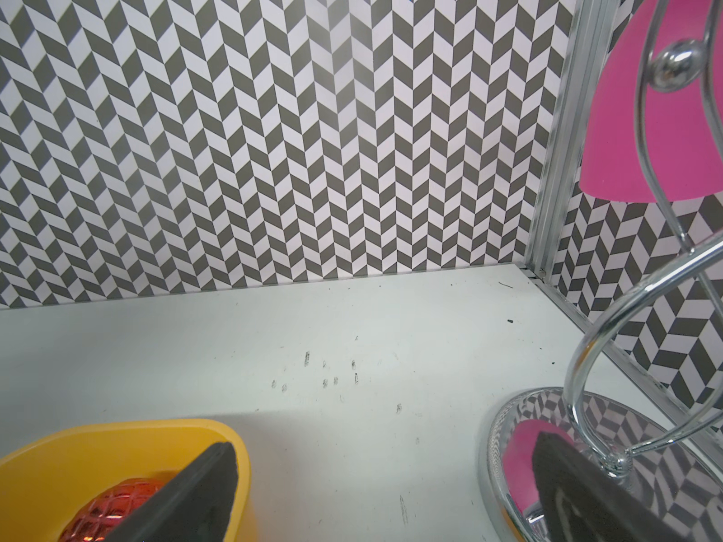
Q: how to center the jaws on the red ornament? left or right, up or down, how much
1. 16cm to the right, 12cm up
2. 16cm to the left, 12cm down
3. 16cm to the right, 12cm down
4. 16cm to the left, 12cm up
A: 2. 16cm to the left, 12cm down
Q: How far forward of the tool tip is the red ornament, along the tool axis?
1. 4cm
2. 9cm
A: 1. 4cm
